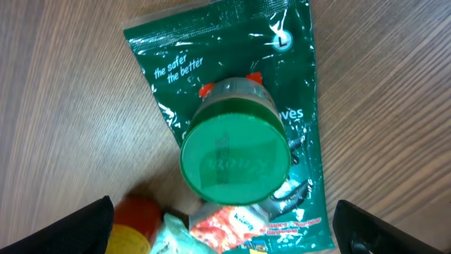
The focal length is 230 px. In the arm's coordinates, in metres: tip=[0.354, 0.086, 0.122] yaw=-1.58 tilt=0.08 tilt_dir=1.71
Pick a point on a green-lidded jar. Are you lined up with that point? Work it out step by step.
Green-lidded jar: at (235, 155)
Going straight down, the gripper lands at: (229, 157)
Gap right in the picture: about 0.003 m
Gap up in the picture: about 0.001 m
Picture right, in the arm's axes = (cos(yaw), sin(yaw)) = (cos(-1.58), sin(-1.58)) = (-0.009, -1.000)
Picture up, in the arm's axes = (-sin(yaw), cos(yaw)) = (1.000, -0.009)
Move = gap right * picture right + gap up * picture up = 0.003 * (-0.009, -1.000) + 0.001 * (1.000, -0.009) = (0.001, -0.003) m
New position = tip + move = (0.354, 0.086) + (0.001, -0.003) = (0.355, 0.083) m
Length of the move = sqrt(0.001^2 + (-0.003)^2) = 0.003 m
Lined up (within 0.02 m)? 0.003 < 0.02, so yes
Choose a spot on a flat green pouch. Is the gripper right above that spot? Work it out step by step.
Flat green pouch: at (296, 77)
Going straight down, the gripper lands at: (229, 157)
Gap right in the picture: about 0.050 m
Gap up in the picture: about 0.027 m
Picture right, in the arm's axes = (cos(yaw), sin(yaw)) = (cos(-1.58), sin(-1.58)) = (-0.009, -1.000)
Picture up, in the arm's axes = (-sin(yaw), cos(yaw)) = (1.000, -0.009)
Move = gap right * picture right + gap up * picture up = 0.050 * (-0.009, -1.000) + 0.027 * (1.000, -0.009) = (0.027, -0.050) m
New position = tip + move = (0.354, 0.086) + (0.027, -0.050) = (0.381, 0.036) m
Length of the move = sqrt(0.027^2 + (-0.050)^2) = 0.057 m
Lined up (within 0.02 m)? 0.057 >= 0.02, so no
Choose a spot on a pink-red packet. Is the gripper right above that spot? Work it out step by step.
Pink-red packet: at (239, 227)
Going straight down, the gripper lands at: (229, 157)
Gap right in the picture: about 0.009 m
Gap up in the picture: about -0.120 m
Picture right, in the arm's axes = (cos(yaw), sin(yaw)) = (cos(-1.58), sin(-1.58)) = (-0.009, -1.000)
Picture up, in the arm's axes = (-sin(yaw), cos(yaw)) = (1.000, -0.009)
Move = gap right * picture right + gap up * picture up = 0.009 * (-0.009, -1.000) + (-0.120) * (1.000, -0.009) = (-0.120, -0.008) m
New position = tip + move = (0.354, 0.086) + (-0.120, -0.008) = (0.234, 0.078) m
Length of the move = sqrt((-0.120)^2 + (-0.008)^2) = 0.120 m
Lined up (within 0.02 m)? 0.120 >= 0.02, so no
